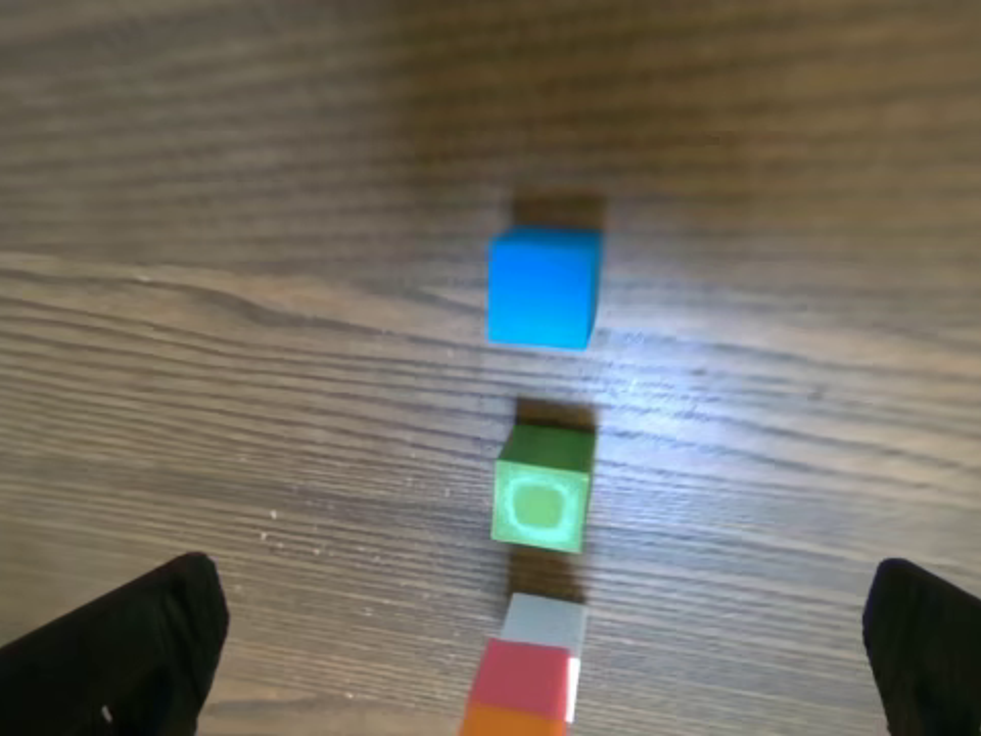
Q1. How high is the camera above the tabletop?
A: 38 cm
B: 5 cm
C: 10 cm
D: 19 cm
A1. D: 19 cm

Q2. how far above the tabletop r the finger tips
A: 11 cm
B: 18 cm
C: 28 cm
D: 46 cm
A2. A: 11 cm

